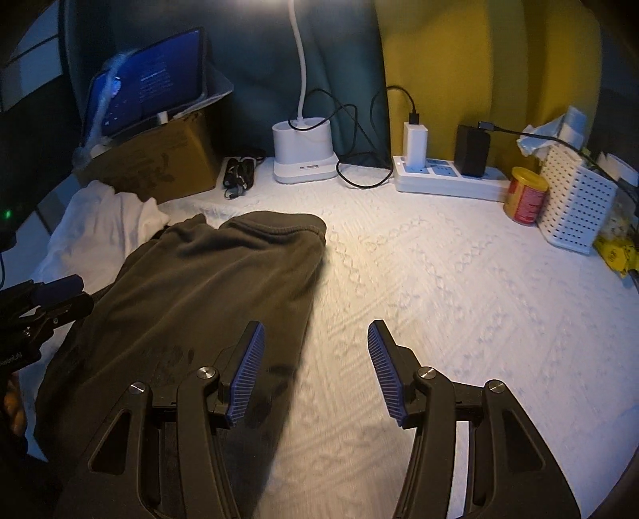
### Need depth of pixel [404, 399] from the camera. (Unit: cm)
6.8

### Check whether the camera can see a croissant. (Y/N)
N.

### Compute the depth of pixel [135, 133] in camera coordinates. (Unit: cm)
25.7

